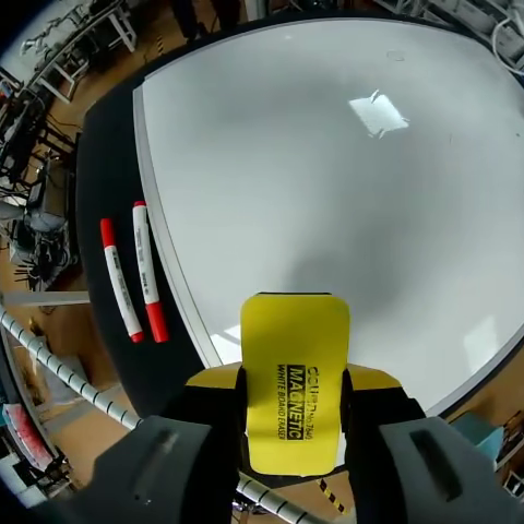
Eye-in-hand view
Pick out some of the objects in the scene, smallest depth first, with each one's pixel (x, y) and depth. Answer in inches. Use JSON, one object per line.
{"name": "red and white marker", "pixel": [133, 328], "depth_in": 7.2}
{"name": "red and white marker", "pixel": [144, 259], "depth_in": 7.3}

